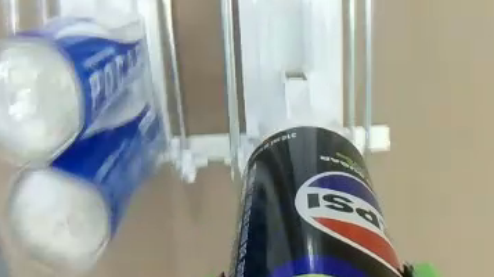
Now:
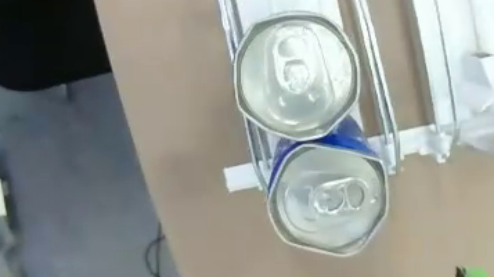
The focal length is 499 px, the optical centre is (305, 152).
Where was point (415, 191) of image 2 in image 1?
[218, 197]
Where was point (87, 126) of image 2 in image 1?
out of view
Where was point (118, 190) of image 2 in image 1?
hidden
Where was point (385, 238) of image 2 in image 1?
[185, 237]
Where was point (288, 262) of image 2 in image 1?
hidden
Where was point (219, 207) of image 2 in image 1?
hidden
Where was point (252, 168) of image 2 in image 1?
hidden
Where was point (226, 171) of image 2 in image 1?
hidden
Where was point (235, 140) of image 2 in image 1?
hidden
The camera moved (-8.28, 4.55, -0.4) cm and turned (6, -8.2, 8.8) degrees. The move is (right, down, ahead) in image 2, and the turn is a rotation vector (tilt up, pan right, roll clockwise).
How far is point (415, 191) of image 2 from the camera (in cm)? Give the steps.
In image 1: (218, 197)
Lens distortion: small
With the camera's turn undone = (218, 197) rotated by (-6, 8.2, -8.8) degrees = (301, 257)
Disparity in x = 301 − 415 = -114 px
Pixels from centre = 301 − 305 = -4 px
Depth = (focal length × move right − pixels from centre × move ahead) / disparity = (499 × (-8.28) − (-4) × (-0.4)) / (-114) = (-4131.72 − 1.6) / (-114) = -4133.32 / (-114) = 36.3 cm
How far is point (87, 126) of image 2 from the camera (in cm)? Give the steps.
In image 1: out of view, so can't triangulate
Depth by eye ≈ 125.7 cm
